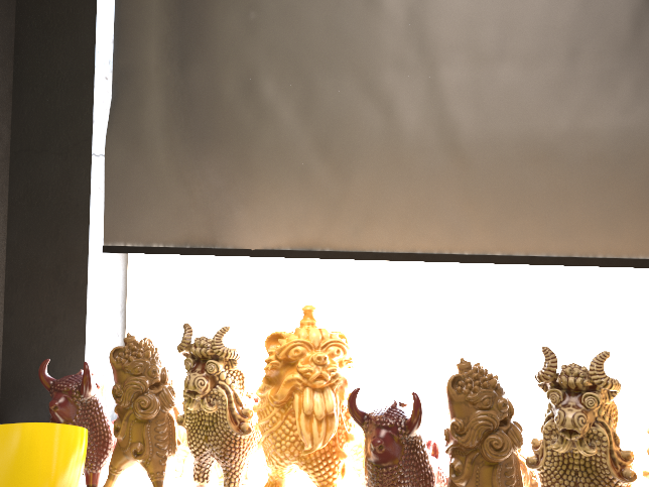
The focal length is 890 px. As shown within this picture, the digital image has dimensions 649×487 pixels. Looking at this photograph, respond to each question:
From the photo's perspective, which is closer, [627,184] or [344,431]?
[344,431]

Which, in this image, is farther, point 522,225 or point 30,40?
point 30,40

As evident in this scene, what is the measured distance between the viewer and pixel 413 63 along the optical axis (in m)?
3.12

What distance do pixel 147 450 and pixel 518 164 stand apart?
150 cm

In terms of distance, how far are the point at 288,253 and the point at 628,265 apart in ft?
3.84

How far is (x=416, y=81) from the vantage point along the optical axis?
311 cm

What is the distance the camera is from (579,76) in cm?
291

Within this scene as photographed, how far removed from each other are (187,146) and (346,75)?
704 millimetres

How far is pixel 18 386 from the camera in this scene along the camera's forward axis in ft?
12.3

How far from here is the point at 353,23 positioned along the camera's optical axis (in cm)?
320

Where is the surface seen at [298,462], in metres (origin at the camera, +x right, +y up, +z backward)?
(-0.07, -0.62, -2.57)

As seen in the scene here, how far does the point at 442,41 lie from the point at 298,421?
1.41 m

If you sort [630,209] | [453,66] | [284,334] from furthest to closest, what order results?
[453,66] → [630,209] → [284,334]

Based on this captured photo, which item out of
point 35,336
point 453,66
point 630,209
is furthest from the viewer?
point 35,336

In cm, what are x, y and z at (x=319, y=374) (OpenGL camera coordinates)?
(-1, -36, -248)

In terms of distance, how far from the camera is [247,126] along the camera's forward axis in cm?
333

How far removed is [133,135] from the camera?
355 centimetres

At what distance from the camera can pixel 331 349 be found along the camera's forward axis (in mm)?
2530

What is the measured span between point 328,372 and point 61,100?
1.90 m

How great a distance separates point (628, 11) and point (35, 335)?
8.56 ft

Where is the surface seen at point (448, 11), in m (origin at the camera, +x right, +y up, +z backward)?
(0.43, 0.80, -3.07)

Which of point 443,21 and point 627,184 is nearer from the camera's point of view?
point 627,184

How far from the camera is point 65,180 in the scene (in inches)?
145
